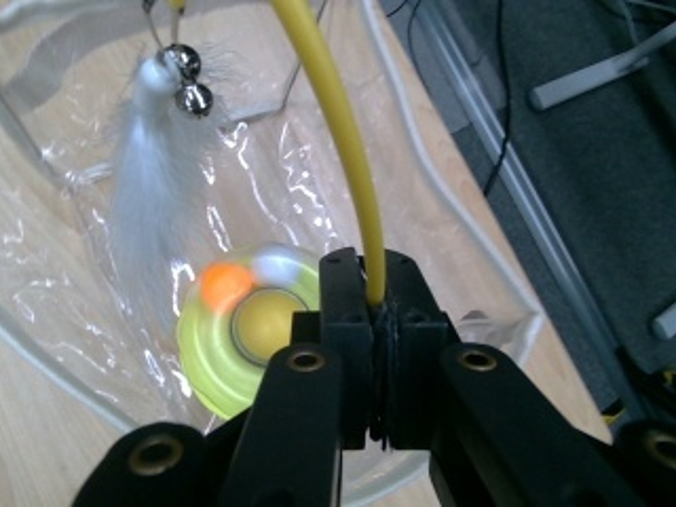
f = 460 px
Comparing pixel (480,83) and pixel (129,341), the more distant object is pixel (480,83).
Comparing pixel (161,389) and pixel (565,480), the more distant object is pixel (161,389).
Seen from the camera, pixel (106,311) lies at a depth of 352 mm.
